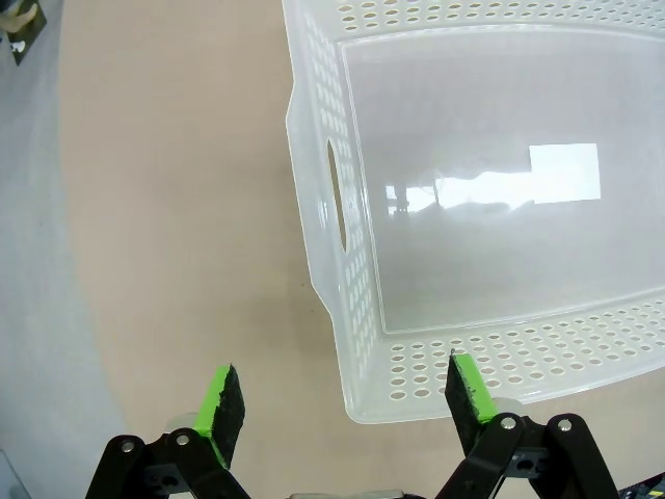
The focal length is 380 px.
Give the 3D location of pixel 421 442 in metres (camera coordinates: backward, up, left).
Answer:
(-0.251, -0.139, -0.066)

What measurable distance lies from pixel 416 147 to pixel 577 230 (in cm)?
11.7

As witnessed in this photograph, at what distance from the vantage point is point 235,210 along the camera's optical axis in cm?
24.0

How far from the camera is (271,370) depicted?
25.9 cm

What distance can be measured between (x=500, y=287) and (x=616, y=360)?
0.088 meters

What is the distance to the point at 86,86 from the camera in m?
0.240

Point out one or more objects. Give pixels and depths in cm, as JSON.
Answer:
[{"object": "basket", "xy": [468, 269], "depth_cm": 22.2}]

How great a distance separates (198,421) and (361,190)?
162mm

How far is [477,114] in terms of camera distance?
0.203 m

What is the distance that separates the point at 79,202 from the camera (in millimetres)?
261

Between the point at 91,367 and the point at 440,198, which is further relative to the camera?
the point at 91,367

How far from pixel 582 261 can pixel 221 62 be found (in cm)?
27.1

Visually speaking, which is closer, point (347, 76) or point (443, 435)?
point (347, 76)

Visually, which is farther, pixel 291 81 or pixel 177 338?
pixel 177 338

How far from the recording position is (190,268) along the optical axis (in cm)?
25.4

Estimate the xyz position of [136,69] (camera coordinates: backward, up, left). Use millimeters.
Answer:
(-231, 139, 146)

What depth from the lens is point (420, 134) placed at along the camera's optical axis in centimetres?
21.1

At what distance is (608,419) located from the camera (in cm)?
22.3
